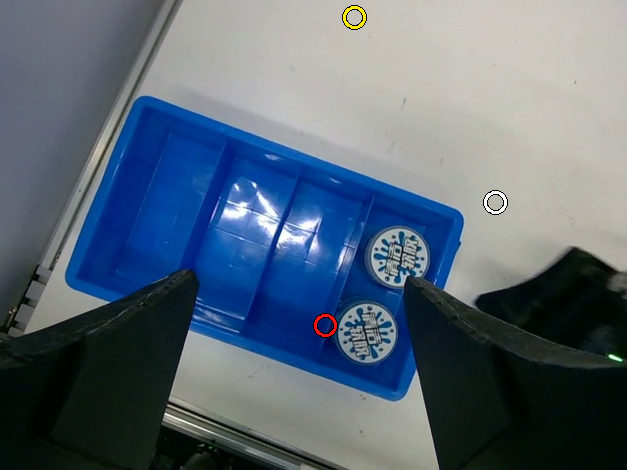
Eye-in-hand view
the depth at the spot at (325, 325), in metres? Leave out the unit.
0.416

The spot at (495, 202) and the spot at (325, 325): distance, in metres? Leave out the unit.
0.259

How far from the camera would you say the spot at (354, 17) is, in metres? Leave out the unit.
0.477

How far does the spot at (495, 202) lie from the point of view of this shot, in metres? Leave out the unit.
0.473

